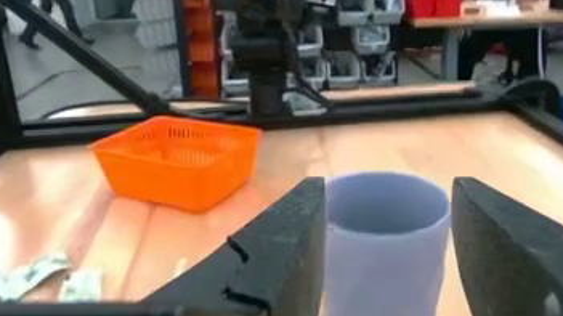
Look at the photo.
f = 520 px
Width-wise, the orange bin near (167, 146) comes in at sixteen centimetres.
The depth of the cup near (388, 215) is thirty-six centimetres.
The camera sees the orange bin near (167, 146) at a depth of sixty-two centimetres.
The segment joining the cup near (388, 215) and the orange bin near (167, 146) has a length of thirty-five centimetres.
